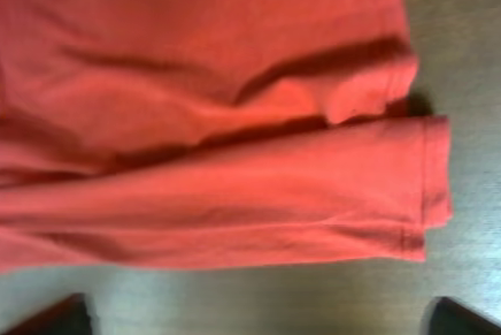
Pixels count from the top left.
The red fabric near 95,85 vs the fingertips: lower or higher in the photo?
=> higher
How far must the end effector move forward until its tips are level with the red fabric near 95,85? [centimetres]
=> 23.5 centimetres
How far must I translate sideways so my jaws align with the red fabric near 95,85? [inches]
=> 5.3 inches to the left
